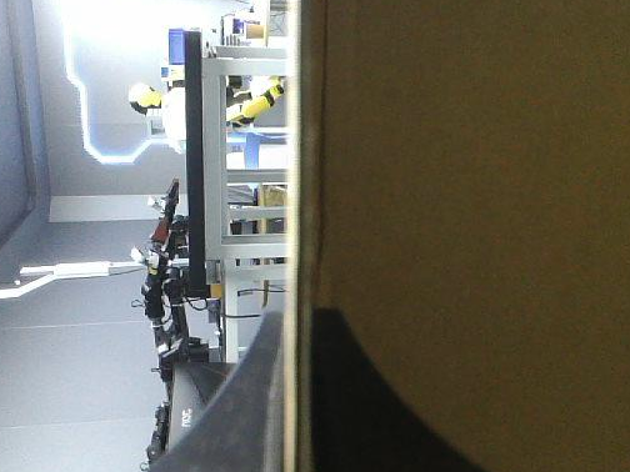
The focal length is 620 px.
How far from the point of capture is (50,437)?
2.589 metres

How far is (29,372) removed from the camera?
2904mm

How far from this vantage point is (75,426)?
8.694 feet

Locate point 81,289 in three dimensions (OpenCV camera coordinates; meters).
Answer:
(-1.321, 0.300, 3.508)

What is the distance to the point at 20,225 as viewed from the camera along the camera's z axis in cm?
391.9

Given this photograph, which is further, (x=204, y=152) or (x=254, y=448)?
(x=204, y=152)

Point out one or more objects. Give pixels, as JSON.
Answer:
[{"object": "brown board", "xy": [501, 175]}]

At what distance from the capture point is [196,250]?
1.542 meters

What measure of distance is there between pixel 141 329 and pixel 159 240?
1.781m

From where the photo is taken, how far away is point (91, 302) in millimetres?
3397

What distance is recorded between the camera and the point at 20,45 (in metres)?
3.790

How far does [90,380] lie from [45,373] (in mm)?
217

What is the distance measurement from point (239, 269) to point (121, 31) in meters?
2.735

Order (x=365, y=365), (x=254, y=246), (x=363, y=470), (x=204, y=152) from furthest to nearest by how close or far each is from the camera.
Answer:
(x=254, y=246) → (x=204, y=152) → (x=365, y=365) → (x=363, y=470)

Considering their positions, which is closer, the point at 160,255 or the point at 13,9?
the point at 160,255

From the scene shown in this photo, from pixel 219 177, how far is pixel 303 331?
1.448m

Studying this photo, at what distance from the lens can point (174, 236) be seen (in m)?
1.609

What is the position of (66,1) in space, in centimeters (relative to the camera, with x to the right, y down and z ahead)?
(-154.2, -146.0, 374.0)
